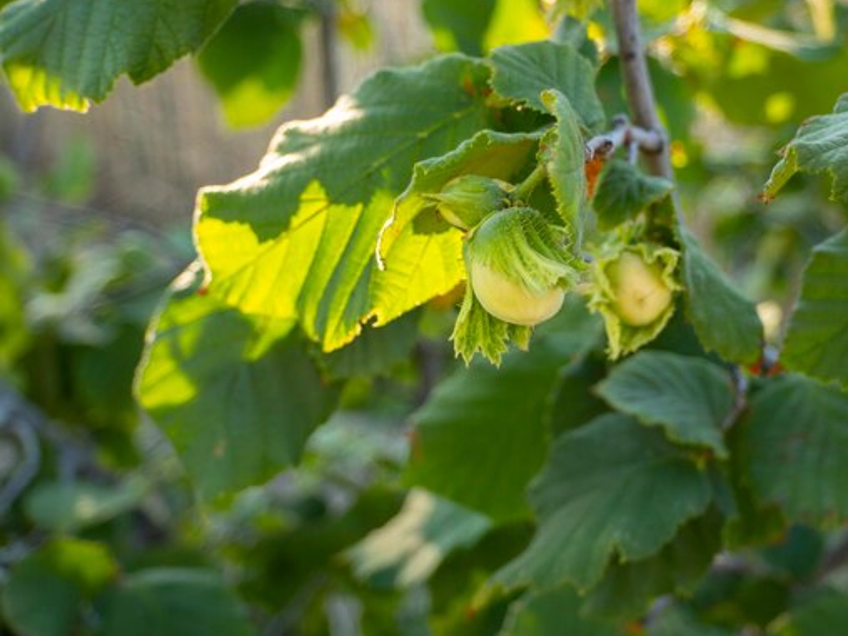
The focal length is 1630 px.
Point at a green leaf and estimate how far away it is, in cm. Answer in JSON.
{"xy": [343, 207], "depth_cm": 33.4}
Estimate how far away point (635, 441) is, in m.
0.390
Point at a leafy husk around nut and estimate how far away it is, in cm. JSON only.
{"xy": [511, 281], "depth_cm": 26.7}
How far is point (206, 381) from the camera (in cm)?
38.4
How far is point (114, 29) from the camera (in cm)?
33.3
